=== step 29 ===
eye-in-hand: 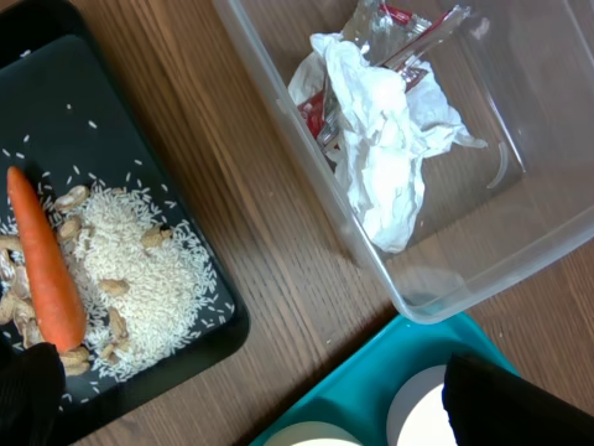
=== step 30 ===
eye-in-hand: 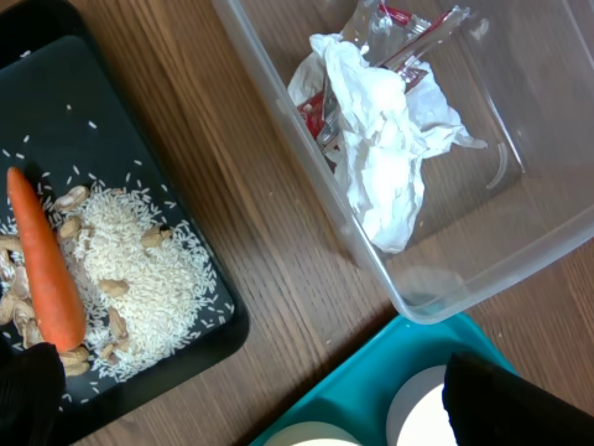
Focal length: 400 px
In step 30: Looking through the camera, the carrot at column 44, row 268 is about 27.9 cm away.
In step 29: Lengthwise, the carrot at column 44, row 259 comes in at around 13.6 cm.
